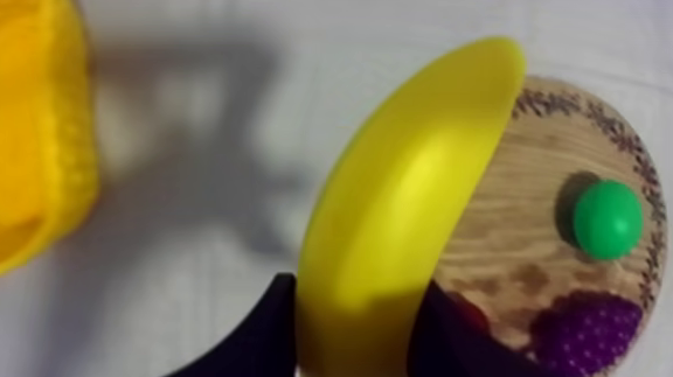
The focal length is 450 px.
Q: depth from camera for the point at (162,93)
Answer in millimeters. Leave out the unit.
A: 351
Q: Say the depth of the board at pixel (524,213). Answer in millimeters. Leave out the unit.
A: 376
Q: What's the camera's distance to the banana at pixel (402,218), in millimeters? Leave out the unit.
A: 96
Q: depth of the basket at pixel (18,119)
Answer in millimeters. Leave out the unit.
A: 328
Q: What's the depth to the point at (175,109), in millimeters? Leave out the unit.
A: 352
